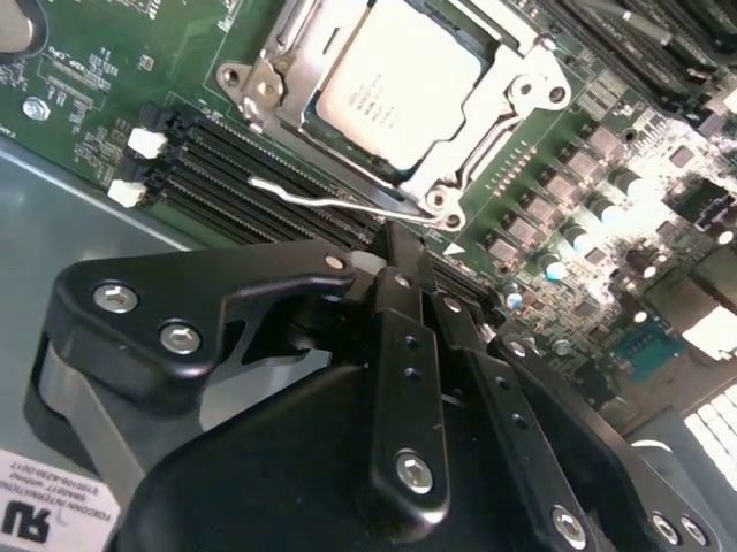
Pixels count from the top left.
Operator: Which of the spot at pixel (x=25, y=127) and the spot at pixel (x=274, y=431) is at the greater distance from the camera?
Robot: spot at pixel (x=25, y=127)
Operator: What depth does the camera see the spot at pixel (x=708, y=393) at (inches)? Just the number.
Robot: 7.1
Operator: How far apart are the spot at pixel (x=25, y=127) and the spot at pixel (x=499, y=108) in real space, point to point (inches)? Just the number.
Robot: 6.6
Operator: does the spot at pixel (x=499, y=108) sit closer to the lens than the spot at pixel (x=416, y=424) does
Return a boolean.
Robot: False
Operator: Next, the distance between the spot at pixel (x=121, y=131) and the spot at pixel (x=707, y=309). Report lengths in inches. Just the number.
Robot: 8.9
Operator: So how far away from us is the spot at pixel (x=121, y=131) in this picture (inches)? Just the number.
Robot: 6.4
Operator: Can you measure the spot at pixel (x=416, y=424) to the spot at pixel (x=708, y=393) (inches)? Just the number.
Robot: 6.7
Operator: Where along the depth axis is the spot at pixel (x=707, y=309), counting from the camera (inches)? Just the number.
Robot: 6.7
